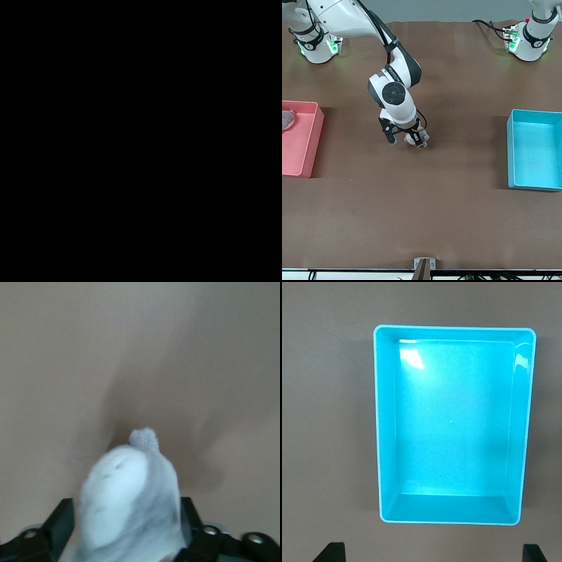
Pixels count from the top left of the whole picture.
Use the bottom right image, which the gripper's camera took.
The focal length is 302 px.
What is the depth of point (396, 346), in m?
0.543
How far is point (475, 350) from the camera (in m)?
0.545
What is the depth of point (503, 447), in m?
0.589
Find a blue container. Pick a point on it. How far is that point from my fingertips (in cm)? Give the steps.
Where the fingertips would meet: at (433, 561), depth ~ 16.4 cm
Blue container: at (454, 329), depth ~ 45.4 cm
Ahead = object depth - fingertip depth = 45.4 - 16.4 = 29.0 cm
Right of the fingertips ~ 1.3 cm
Down from the fingertips ~ -24.0 cm
Total distance = sqrt(ahead**2 + right**2 + down**2) = sqrt(29.0**2 + 1.3**2 + (-24.0)**2) = 37.7 cm
